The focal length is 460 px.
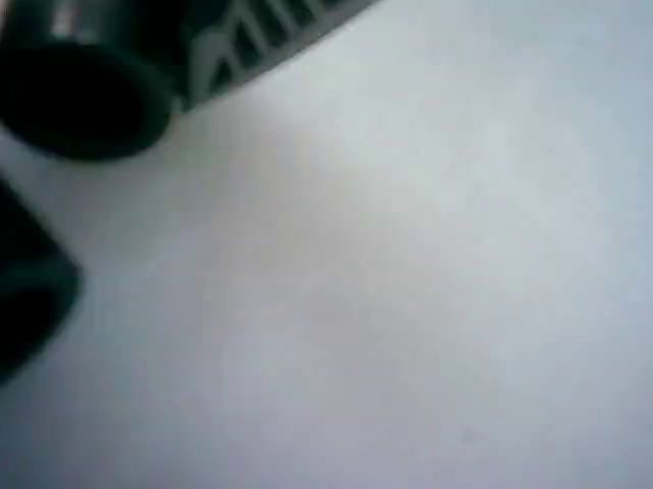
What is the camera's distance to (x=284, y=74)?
0.373ft

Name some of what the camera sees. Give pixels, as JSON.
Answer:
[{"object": "blurred black sleeve", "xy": [83, 97]}]

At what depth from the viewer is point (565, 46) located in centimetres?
10.8

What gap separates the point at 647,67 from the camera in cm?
10.9
